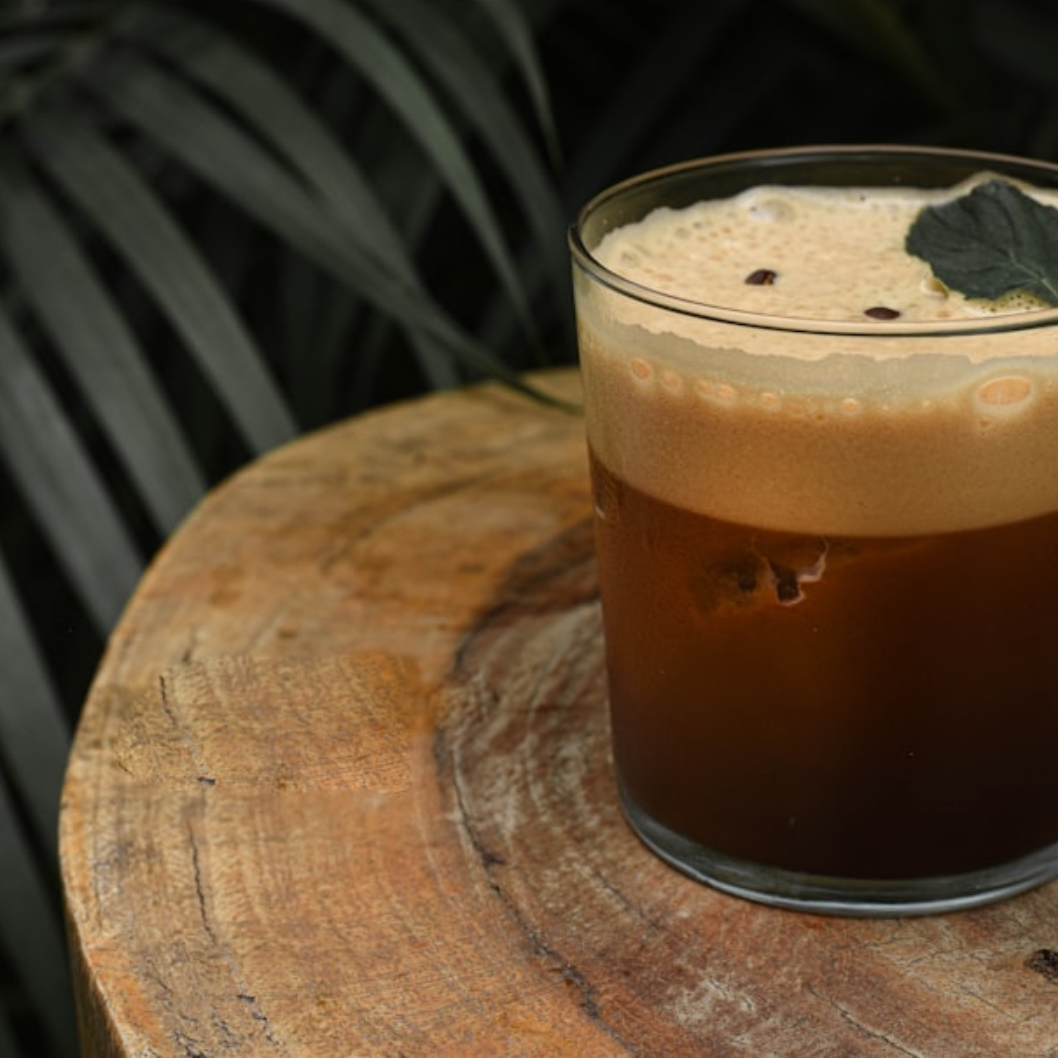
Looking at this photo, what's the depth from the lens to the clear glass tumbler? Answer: approximately 0.378 metres
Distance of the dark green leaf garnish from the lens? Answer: approximately 0.402 metres
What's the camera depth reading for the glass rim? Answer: approximately 0.365 metres
